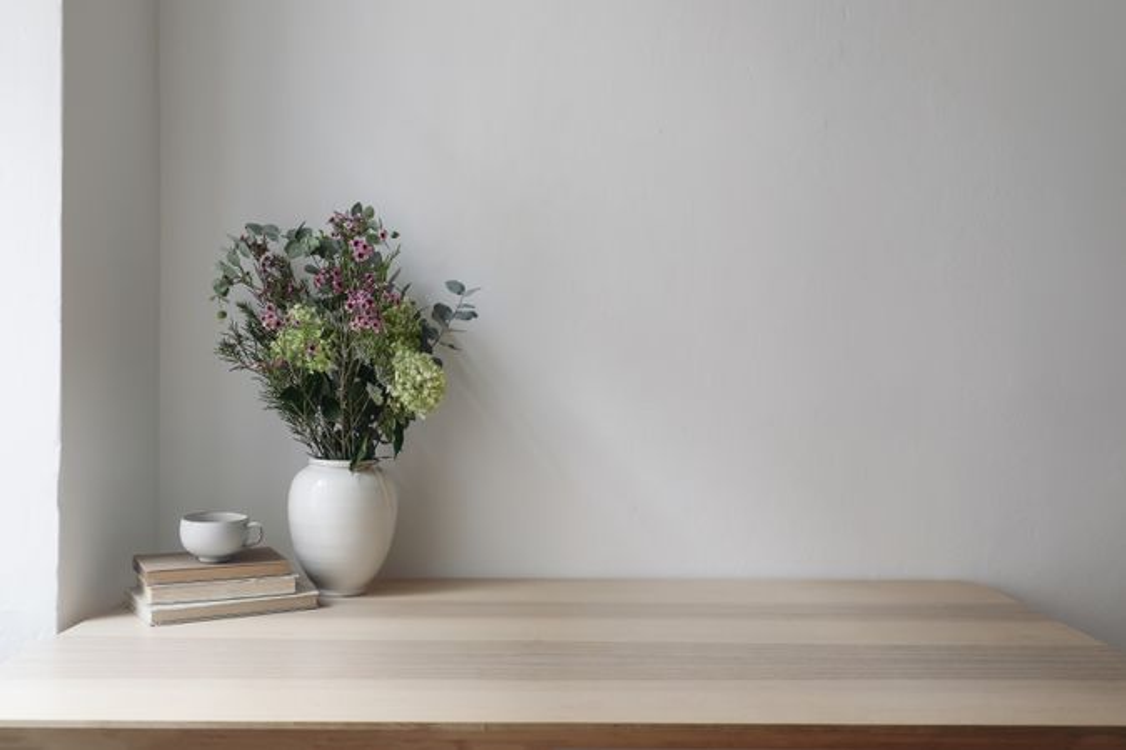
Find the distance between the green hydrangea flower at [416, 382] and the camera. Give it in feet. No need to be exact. 7 ft
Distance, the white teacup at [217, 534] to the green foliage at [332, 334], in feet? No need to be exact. 1 ft
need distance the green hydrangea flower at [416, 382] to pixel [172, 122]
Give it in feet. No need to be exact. 2 ft
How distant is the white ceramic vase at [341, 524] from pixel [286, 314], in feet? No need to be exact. 1 ft
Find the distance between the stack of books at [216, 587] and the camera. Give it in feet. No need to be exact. 7 ft
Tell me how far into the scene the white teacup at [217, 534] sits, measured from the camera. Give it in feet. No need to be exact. 7 ft
